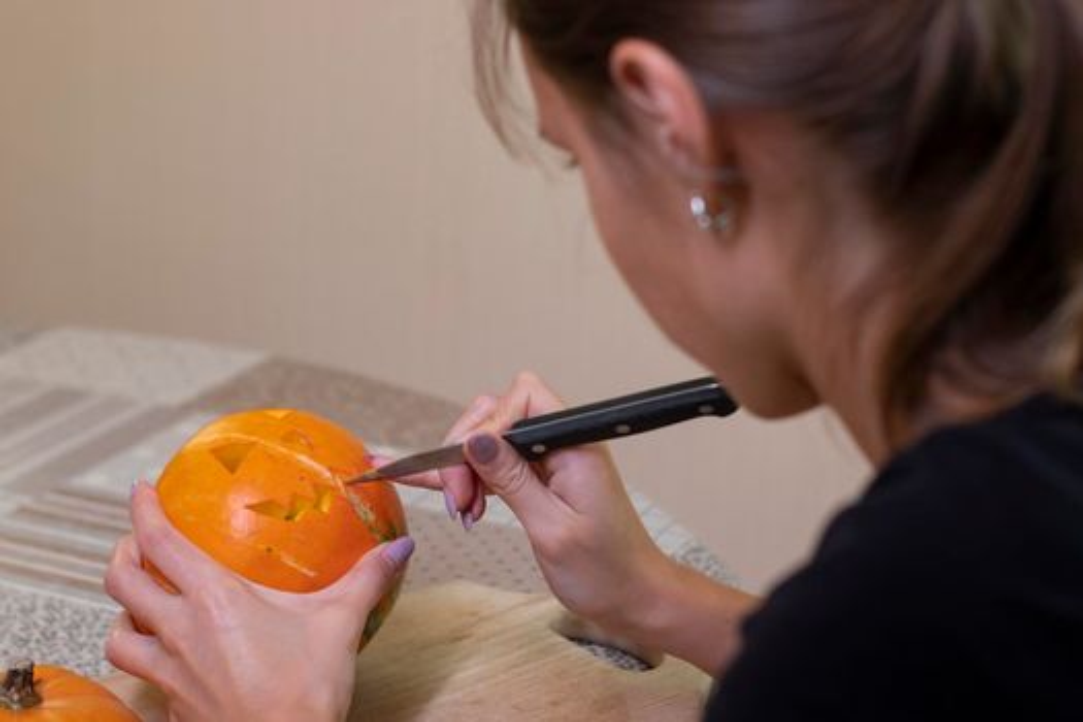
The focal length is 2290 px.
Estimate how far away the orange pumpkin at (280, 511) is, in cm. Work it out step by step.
Edges: (219, 417), (337, 581)
Real size ≈ 8.9 cm
Size in the image = √((337 - 219)² + (581 - 417)²) = 202 px
Distance = focal length × real size / size in the image = 2290 × 8.9 / 202 = 100.9 cm
